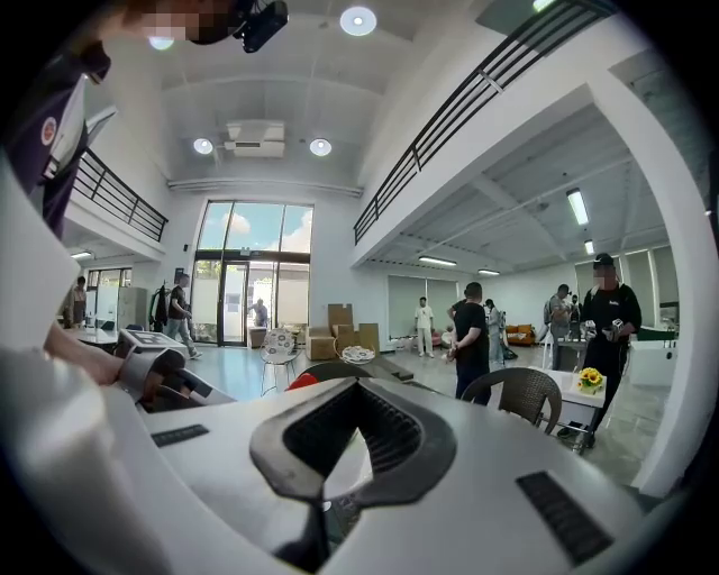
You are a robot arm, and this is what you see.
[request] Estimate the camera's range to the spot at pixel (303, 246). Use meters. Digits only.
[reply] 4.273
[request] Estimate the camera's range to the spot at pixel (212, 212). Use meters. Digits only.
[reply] 3.531
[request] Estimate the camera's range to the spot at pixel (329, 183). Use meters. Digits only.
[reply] 4.089
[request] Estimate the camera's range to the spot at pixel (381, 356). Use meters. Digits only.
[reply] 4.053
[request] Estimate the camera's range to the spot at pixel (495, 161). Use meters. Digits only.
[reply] 1.000
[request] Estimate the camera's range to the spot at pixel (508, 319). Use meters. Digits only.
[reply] 4.180
